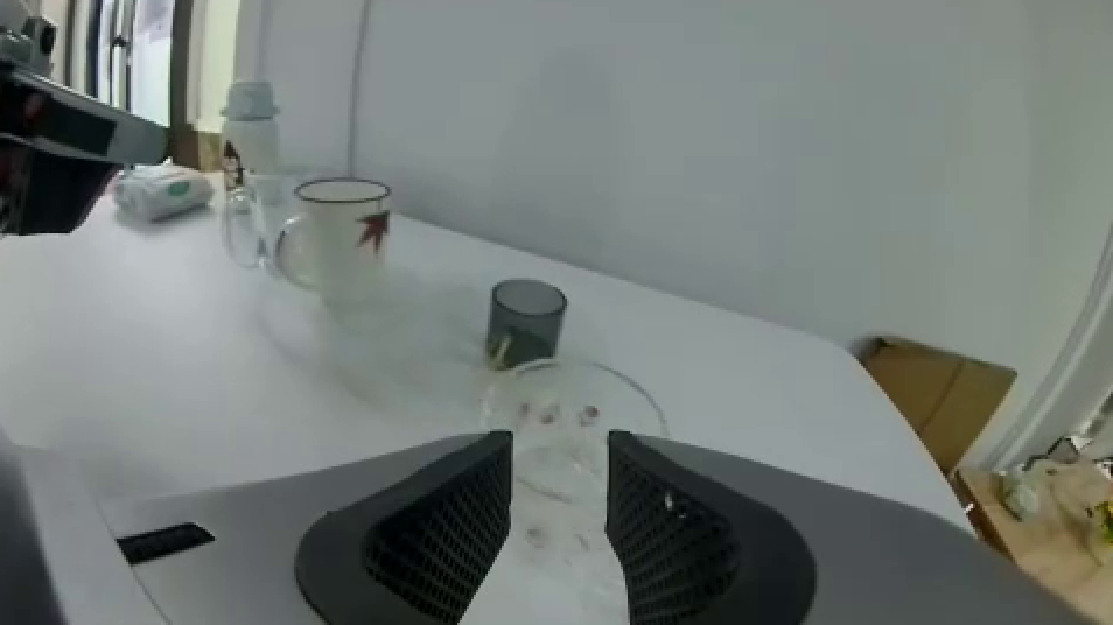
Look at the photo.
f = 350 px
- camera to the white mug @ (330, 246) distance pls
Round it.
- Around 24 centimeters.
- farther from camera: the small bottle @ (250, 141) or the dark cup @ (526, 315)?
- the small bottle
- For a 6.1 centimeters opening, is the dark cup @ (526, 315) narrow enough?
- Yes.
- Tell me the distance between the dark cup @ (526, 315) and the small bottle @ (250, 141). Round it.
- It's about 46 centimeters.
